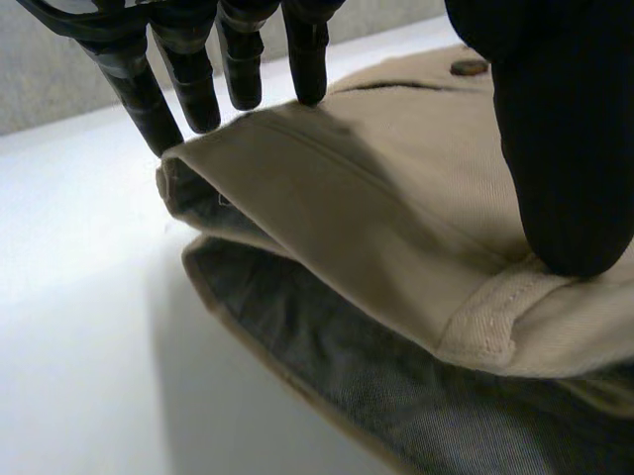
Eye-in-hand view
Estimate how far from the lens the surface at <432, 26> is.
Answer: 75.2 centimetres
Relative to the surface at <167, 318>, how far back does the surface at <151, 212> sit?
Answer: 9.7 centimetres
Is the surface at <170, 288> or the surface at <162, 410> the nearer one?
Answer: the surface at <162, 410>
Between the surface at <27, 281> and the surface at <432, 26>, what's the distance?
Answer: 79.3 centimetres
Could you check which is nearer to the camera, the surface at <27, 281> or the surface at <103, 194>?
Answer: the surface at <27, 281>
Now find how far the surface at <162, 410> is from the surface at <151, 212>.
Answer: 17.2 centimetres
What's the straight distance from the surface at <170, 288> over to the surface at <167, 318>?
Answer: 2.2 centimetres
